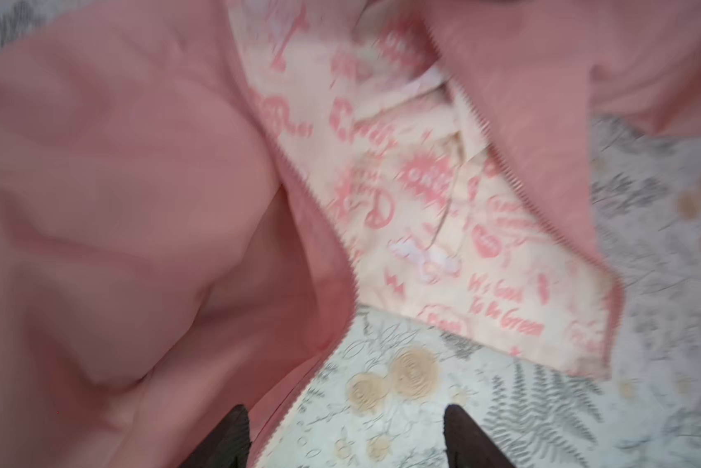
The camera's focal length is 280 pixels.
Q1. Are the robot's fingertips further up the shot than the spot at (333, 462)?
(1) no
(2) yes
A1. 2

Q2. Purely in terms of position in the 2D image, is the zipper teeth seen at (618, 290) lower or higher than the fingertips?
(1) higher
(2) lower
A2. 1

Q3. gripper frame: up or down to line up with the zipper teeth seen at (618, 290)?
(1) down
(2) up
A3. 1

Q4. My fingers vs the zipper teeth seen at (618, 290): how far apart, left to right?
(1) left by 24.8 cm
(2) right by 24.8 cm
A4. 2

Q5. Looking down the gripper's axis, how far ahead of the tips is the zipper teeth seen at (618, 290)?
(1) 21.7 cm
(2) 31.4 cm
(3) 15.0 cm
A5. 3

